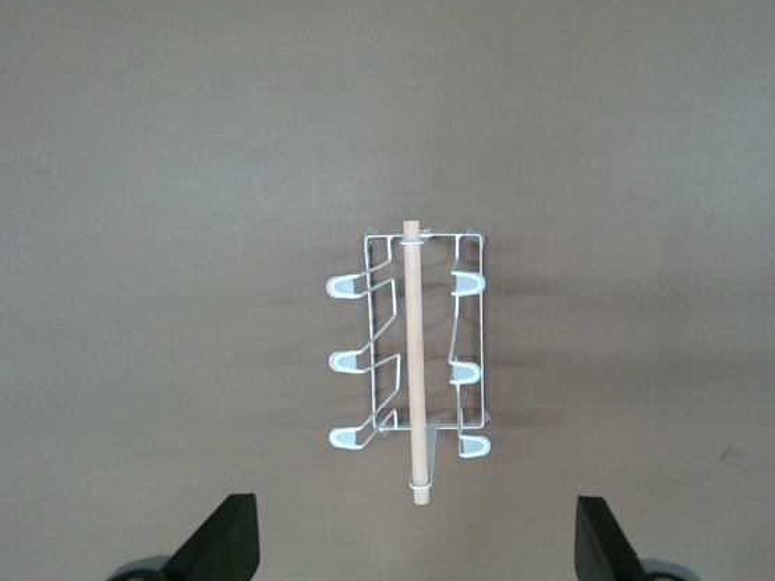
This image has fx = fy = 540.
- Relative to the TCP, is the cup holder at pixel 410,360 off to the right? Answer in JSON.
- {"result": false}
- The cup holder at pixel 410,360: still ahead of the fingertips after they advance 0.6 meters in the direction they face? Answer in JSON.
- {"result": false}
